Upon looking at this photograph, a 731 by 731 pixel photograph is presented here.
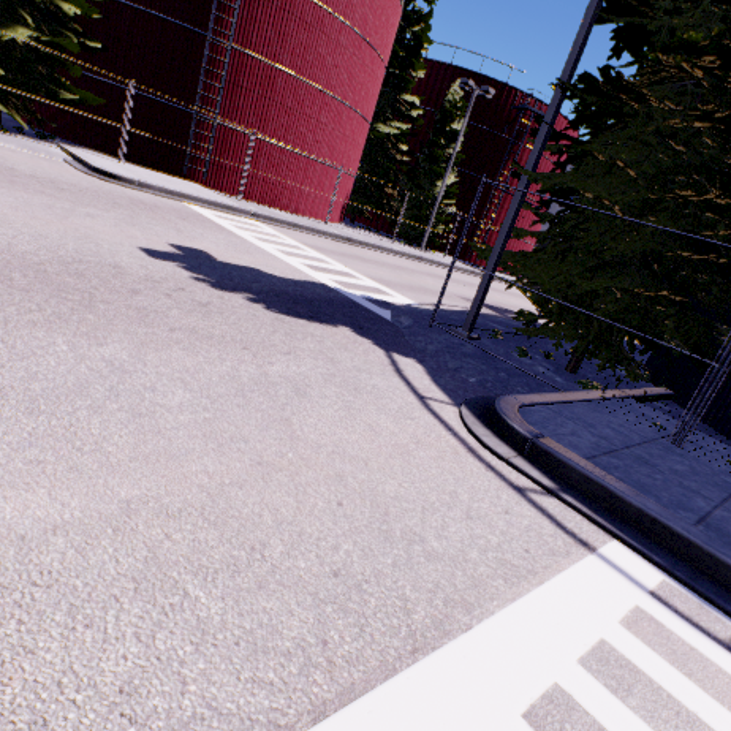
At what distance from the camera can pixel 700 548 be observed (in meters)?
4.48

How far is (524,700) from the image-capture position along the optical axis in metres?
2.62

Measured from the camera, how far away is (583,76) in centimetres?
881

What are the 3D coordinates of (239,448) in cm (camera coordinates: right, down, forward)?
(-102, 69, 419)

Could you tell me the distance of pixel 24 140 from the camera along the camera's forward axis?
1910 cm

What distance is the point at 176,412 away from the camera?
4.45 m

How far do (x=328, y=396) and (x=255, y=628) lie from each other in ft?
11.2

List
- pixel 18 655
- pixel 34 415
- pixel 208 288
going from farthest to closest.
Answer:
1. pixel 208 288
2. pixel 34 415
3. pixel 18 655

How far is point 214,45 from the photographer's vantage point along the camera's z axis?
2316 centimetres

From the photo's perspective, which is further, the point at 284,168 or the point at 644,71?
the point at 284,168

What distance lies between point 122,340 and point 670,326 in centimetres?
868

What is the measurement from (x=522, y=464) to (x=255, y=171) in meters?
22.6

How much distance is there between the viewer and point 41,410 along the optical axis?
3877mm

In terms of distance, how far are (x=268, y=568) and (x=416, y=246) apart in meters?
35.2

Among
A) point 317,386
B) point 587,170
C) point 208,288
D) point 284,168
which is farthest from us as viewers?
point 284,168

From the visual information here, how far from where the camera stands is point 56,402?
4034 mm

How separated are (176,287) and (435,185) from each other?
98.6ft

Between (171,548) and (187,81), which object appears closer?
(171,548)

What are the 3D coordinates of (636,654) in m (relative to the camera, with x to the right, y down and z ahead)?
(1.84, 1.96, 3.22)

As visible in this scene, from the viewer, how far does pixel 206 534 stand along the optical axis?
124 inches

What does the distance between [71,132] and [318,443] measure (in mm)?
26150

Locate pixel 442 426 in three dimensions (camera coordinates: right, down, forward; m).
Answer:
(0.94, 0.75, 6.03)

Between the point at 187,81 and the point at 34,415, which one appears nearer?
the point at 34,415
